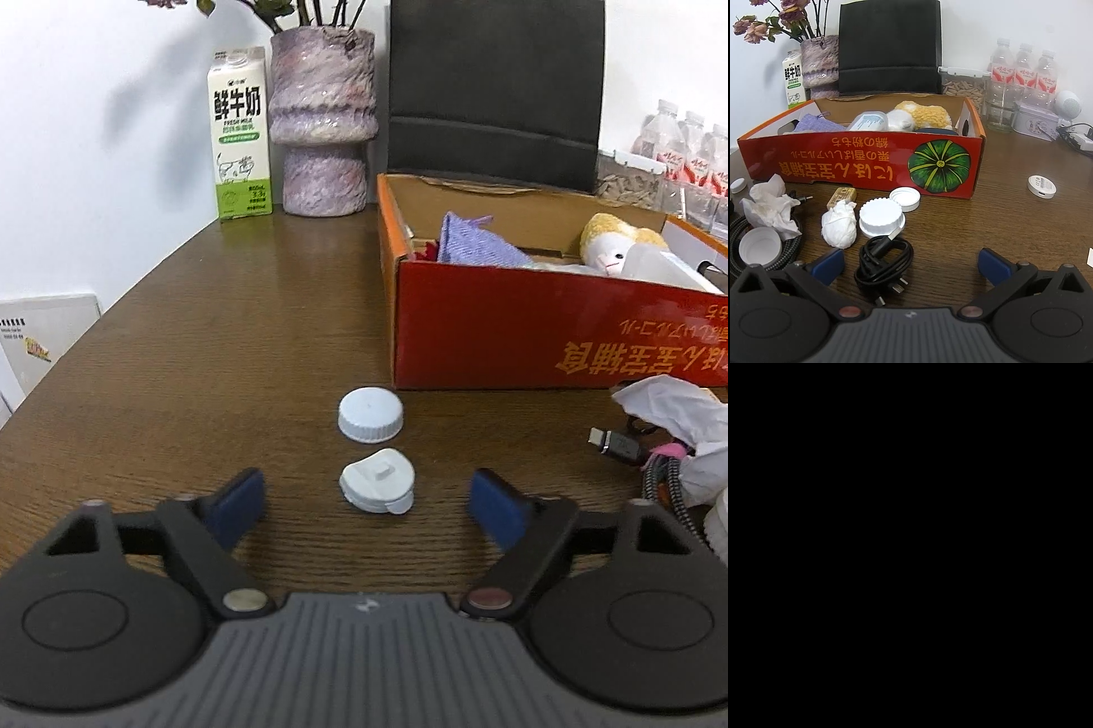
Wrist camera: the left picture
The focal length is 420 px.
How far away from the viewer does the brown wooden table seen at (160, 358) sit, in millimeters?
247 mm.
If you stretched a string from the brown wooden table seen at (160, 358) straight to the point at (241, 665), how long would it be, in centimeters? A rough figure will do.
24 cm.
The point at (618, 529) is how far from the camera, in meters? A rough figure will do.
0.07 m.
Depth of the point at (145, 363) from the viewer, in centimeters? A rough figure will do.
24 cm.
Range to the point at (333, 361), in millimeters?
243 mm.
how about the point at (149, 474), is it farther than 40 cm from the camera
No.
